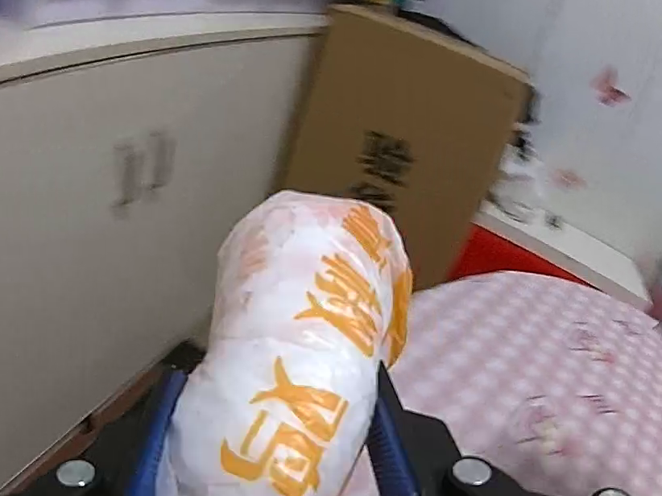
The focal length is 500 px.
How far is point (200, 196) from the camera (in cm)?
90.2
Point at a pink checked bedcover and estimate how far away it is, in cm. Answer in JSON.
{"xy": [589, 384], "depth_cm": 32.7}
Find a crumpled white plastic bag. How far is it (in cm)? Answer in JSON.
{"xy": [307, 392], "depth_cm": 9.2}
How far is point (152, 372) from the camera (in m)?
1.090
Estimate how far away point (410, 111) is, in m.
0.945
